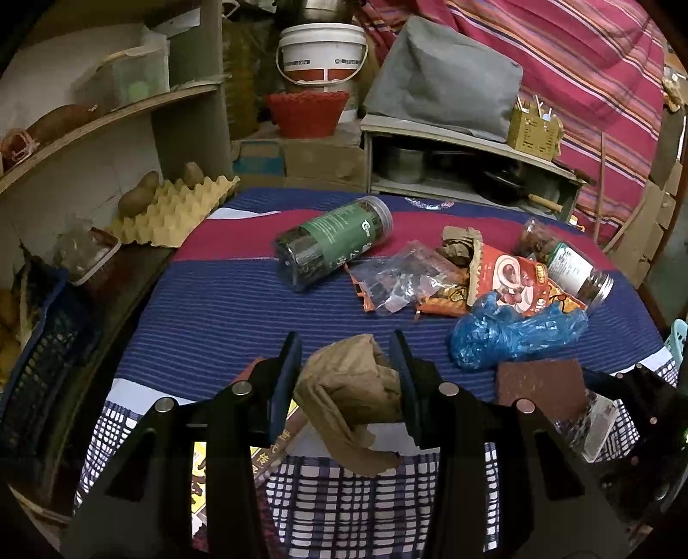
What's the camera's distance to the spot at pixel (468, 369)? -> around 19.1 cm
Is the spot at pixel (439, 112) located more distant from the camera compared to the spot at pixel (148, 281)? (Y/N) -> Y
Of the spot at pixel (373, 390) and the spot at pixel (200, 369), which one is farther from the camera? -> the spot at pixel (200, 369)
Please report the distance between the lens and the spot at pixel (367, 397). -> around 8.2 cm
